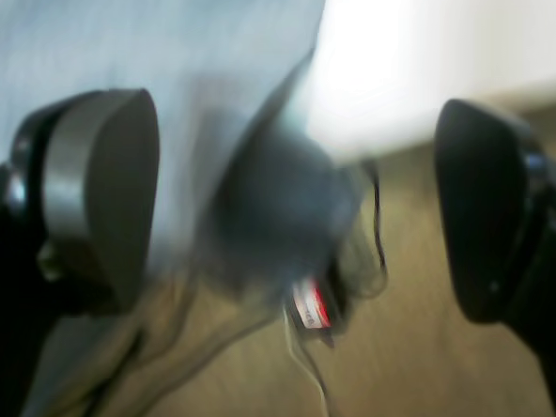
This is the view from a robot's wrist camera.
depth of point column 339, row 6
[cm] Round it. 16 cm
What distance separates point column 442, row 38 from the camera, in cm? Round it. 16 cm
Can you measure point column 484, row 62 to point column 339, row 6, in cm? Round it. 5 cm
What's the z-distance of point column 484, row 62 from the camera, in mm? 155 mm
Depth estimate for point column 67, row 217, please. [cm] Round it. 8 cm
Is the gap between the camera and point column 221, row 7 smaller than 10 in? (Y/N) Y
